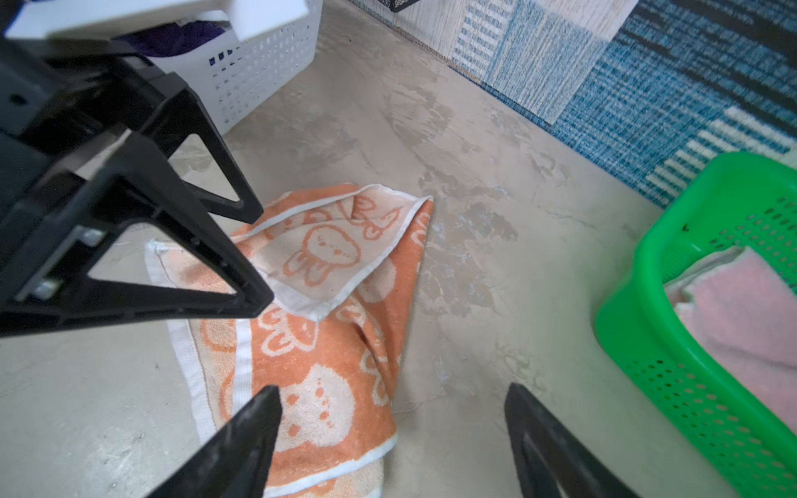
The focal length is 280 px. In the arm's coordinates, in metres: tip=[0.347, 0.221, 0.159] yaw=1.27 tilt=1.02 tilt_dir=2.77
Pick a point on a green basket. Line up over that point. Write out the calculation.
Green basket: pixel (695, 405)
Going straight down, the gripper lands at: (370, 417)
Error right in the picture: about 0.232 m
Error up in the picture: about 0.006 m
Picture right, in the arm's axes = (cos(yaw), sin(yaw)) = (cos(1.27), sin(1.27)) = (0.296, 0.955)
Picture up, in the arm's axes = (-sin(yaw), cos(yaw)) = (-0.955, 0.296)
Move = error right * picture right + error up * picture up = 0.232 * (0.296, 0.955) + 0.006 * (-0.955, 0.296) = (0.063, 0.223) m
Target = tip + move = (0.347, 0.221) + (0.063, 0.223) = (0.410, 0.444) m
Length of the move = sqrt(0.063^2 + 0.223^2) = 0.232 m
Already lined up (within 0.02 m)? 0.232 >= 0.02, so no
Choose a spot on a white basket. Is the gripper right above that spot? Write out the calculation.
White basket: pixel (233, 73)
Going straight down, the gripper lands at: (370, 417)
Error right in the picture: about -0.150 m
Error up in the picture: about 0.277 m
Picture right, in the arm's axes = (cos(yaw), sin(yaw)) = (cos(1.27), sin(1.27)) = (0.296, 0.955)
Picture up, in the arm's axes = (-sin(yaw), cos(yaw)) = (-0.955, 0.296)
Move = error right * picture right + error up * picture up = -0.150 * (0.296, 0.955) + 0.277 * (-0.955, 0.296) = (-0.309, -0.061) m
Target = tip + move = (0.347, 0.221) + (-0.309, -0.061) = (0.038, 0.160) m
Length of the move = sqrt((-0.309)^2 + (-0.061)^2) = 0.315 m
Lined up (within 0.02 m)? 0.315 >= 0.02, so no
